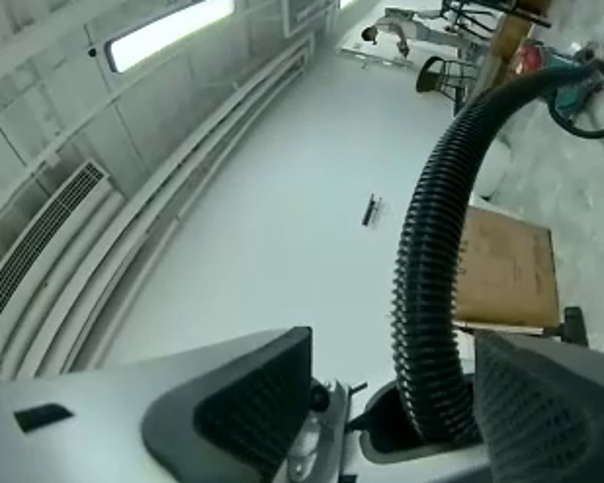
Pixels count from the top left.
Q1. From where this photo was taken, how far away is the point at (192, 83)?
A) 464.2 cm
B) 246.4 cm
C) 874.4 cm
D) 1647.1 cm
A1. B

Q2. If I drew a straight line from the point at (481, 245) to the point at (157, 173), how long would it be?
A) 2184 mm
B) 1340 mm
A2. A

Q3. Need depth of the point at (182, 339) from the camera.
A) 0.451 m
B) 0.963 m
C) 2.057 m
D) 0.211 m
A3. C

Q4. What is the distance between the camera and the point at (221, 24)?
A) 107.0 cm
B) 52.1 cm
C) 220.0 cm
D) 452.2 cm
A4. C

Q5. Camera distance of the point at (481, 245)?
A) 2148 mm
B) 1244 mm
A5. B

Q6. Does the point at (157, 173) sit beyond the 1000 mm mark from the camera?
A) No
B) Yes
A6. B

